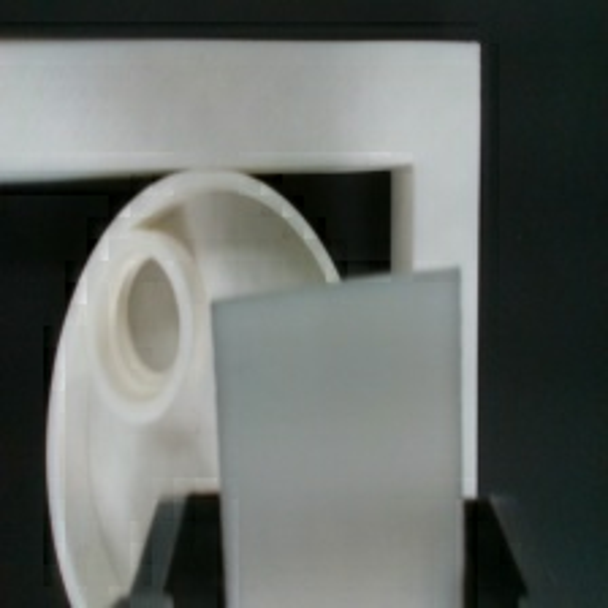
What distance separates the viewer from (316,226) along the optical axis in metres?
0.16

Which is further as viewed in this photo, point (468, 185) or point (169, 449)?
point (169, 449)

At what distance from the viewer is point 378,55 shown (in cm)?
12.5

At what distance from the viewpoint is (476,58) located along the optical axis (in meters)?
0.13

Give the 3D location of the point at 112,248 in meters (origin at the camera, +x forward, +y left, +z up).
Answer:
(0.128, 0.058, 0.008)

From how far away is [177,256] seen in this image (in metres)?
0.14

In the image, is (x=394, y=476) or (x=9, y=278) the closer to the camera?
(x=394, y=476)

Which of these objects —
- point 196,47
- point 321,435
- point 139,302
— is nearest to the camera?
point 321,435

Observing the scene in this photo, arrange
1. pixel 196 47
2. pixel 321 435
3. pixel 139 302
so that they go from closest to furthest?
pixel 321 435 < pixel 196 47 < pixel 139 302

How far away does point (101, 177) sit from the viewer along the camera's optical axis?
0.494ft

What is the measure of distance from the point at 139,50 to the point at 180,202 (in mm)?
29

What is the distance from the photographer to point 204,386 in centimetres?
15.0

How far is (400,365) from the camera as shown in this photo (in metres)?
0.08

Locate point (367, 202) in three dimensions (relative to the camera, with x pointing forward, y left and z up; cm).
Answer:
(15.6, -2.2, 2.0)

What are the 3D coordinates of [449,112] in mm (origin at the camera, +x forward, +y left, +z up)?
(127, -42, 31)

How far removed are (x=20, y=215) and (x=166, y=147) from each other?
0.223 ft

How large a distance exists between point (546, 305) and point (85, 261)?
0.17 meters

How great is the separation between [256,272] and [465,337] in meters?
0.07

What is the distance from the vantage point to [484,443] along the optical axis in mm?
164

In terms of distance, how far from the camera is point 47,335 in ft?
0.51

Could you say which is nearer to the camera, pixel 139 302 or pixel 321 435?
pixel 321 435

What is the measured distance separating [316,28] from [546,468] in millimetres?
128

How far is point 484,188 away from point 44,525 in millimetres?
177
